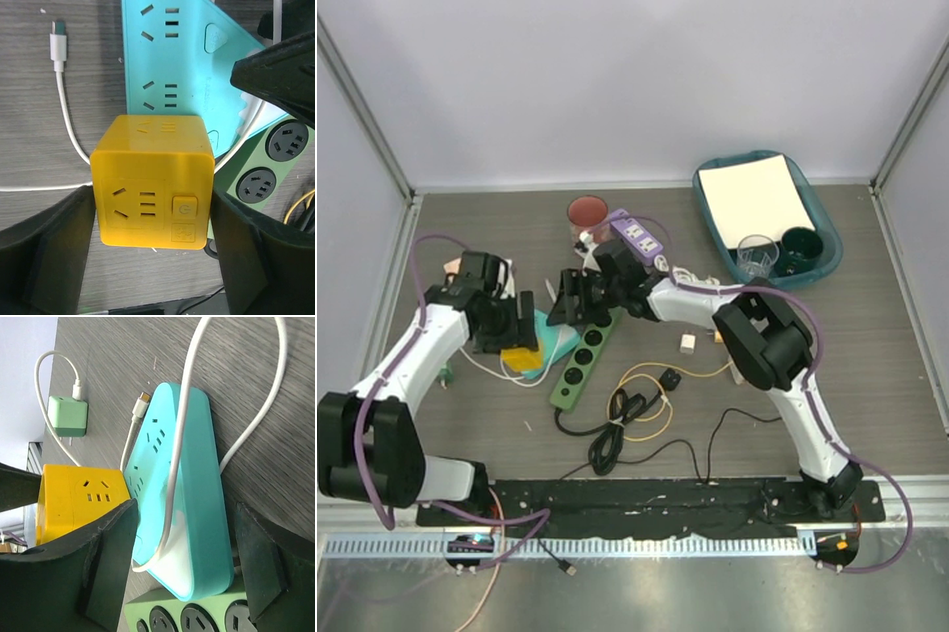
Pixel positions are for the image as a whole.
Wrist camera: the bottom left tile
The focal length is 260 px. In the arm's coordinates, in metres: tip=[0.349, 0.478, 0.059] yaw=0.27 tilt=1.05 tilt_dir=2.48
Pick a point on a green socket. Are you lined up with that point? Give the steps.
Green socket: pixel (175, 609)
Going straight down, the gripper lands at: (184, 505)
Offset right in the picture ~ -0.026 m
Offset up in the picture ~ -0.085 m
Picture right, in the arm's axes = (cos(yaw), sin(yaw)) = (cos(0.27), sin(0.27)) = (0.964, 0.267)
Picture up, in the arm's axes = (-sin(yaw), cos(yaw)) = (-0.267, 0.964)
Move = offset right * picture right + offset up * picture up = -0.026 * (0.964, 0.267) + (-0.085) * (-0.267, 0.964) = (-0.002, -0.089) m
New position = tip + move = (0.349, 0.478) + (-0.002, -0.089) = (0.347, 0.389) m
Distance to move = sqrt((-0.002)**2 + (-0.089)**2) = 0.089 m
Lined up (within 0.02 m)? 0.089 >= 0.02, so no
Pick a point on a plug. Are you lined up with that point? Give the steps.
Plug: pixel (141, 405)
Going straight down, the gripper lands at: (184, 505)
Offset right in the picture ~ -0.091 m
Offset up in the picture ~ 0.070 m
Picture right, in the arm's axes = (cos(yaw), sin(yaw)) = (cos(0.27), sin(0.27)) = (0.964, 0.267)
Picture up, in the arm's axes = (-sin(yaw), cos(yaw)) = (-0.267, 0.964)
Move = offset right * picture right + offset up * picture up = -0.091 * (0.964, 0.267) + 0.070 * (-0.267, 0.964) = (-0.106, 0.043) m
New position = tip + move = (0.349, 0.478) + (-0.106, 0.043) = (0.243, 0.521) m
Distance to move = sqrt((-0.106)**2 + 0.043**2) = 0.114 m
Lined up (within 0.02 m)? 0.114 >= 0.02, so no
